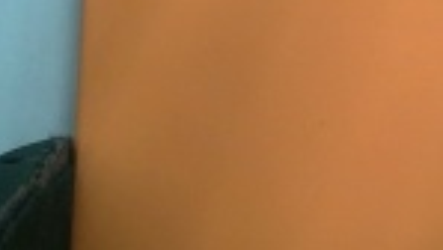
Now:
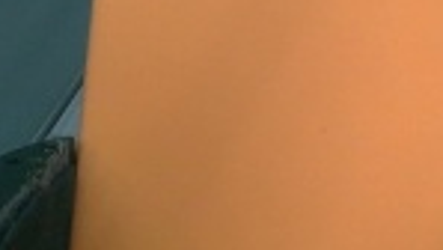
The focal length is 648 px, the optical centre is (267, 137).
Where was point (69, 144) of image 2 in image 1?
on the gripper
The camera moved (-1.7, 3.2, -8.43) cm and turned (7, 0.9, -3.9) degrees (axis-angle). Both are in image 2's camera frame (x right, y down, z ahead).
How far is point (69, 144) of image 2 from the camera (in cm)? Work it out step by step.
Match in image 1: it moves with the camera, so can't triangulate
Depth ≈ 8.8 cm
